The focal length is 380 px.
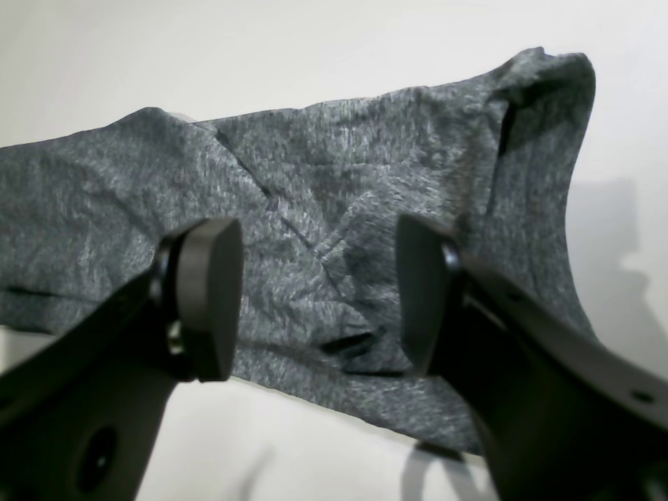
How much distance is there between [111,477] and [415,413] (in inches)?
6.14

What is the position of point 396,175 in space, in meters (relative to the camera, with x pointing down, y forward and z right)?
(-0.042, 0.214, 0.035)

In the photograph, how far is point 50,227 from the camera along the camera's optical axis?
0.984 feet

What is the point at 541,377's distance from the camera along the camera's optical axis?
0.206ft

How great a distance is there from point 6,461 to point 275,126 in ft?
0.712

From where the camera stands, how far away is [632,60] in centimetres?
20.2

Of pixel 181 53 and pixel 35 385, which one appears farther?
pixel 181 53

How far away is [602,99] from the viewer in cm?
20.3

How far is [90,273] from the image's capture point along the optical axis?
10.96 inches

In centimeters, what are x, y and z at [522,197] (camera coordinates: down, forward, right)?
(-2.6, 19.2, 9.2)

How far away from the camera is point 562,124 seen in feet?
0.629

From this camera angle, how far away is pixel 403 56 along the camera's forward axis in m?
0.234

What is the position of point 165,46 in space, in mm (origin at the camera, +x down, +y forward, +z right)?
(-159, 289, -131)

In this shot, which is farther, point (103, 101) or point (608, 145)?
point (103, 101)

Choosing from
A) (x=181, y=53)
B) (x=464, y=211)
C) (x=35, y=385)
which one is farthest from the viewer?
(x=181, y=53)

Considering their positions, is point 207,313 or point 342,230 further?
point 342,230

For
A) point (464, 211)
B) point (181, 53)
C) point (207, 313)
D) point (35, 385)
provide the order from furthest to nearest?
point (181, 53), point (464, 211), point (207, 313), point (35, 385)

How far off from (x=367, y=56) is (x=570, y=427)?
23.5cm

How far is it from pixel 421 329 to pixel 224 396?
0.175 metres

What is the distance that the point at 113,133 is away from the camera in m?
0.281

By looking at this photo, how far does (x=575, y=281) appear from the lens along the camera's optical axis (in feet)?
0.634

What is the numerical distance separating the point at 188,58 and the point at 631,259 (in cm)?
30.7

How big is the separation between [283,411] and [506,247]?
0.150m
